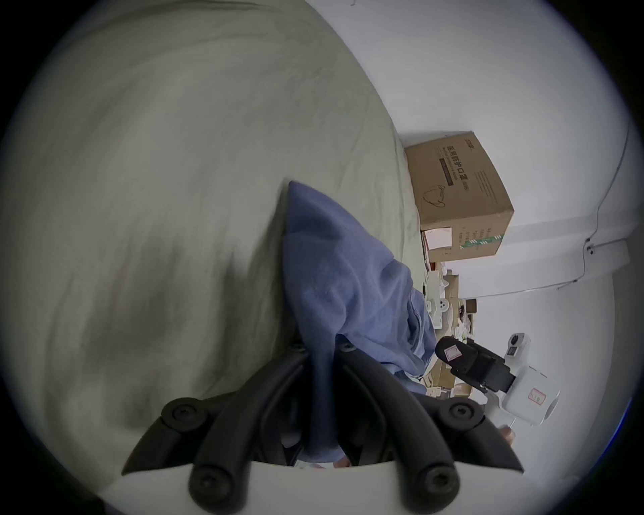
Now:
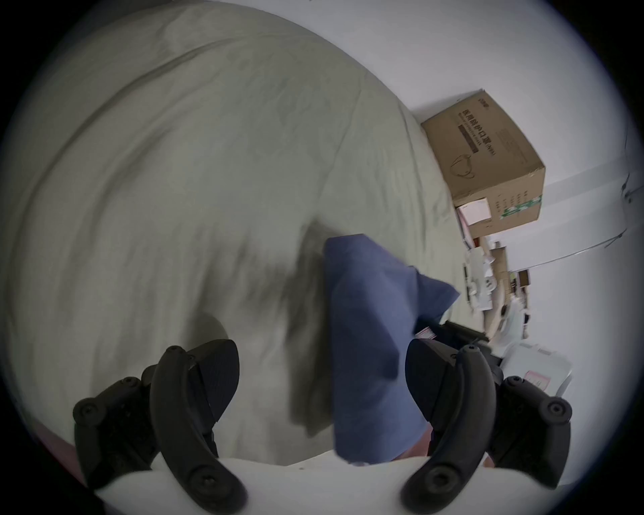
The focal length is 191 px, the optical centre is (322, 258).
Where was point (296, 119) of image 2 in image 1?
[325, 108]
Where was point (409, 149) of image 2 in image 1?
[396, 168]
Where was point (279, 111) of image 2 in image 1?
[313, 95]
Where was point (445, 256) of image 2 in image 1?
[413, 272]
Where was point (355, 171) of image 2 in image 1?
[362, 175]
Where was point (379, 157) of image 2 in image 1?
[378, 168]
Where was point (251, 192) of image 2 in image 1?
[286, 161]
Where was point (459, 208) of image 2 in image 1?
[424, 232]
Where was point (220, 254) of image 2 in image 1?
[249, 216]
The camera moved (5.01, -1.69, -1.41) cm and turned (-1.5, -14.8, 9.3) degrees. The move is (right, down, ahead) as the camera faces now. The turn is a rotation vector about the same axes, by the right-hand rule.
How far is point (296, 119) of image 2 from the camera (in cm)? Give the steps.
Same point in image 1: (325, 108)
Lens distortion: too large to triangulate
Depth by eye ≈ 18.2 cm
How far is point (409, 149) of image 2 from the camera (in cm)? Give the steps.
Same point in image 1: (396, 168)
Lens distortion: too large to triangulate
Depth by eye ≈ 43.0 cm
